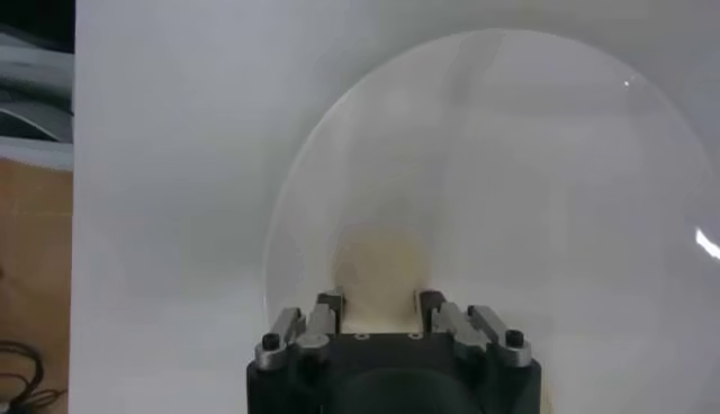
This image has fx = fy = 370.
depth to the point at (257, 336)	24.4cm
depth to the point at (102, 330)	23.5cm
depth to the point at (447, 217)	25.0cm
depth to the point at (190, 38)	23.2cm
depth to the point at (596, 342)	26.8cm
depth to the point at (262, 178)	24.0cm
